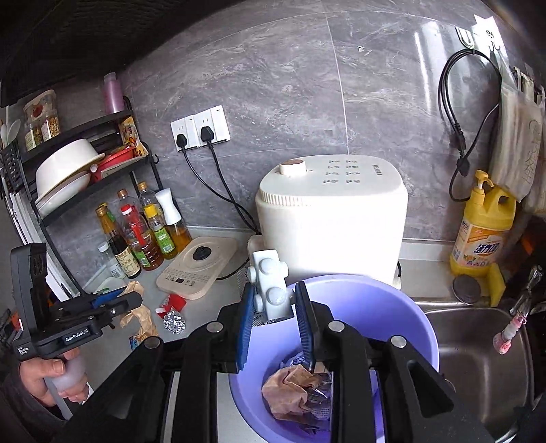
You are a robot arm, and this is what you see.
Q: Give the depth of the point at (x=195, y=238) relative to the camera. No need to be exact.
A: 65 cm.
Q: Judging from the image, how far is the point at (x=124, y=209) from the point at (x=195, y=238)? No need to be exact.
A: 25 cm.
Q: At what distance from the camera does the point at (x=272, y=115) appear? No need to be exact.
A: 39 cm.
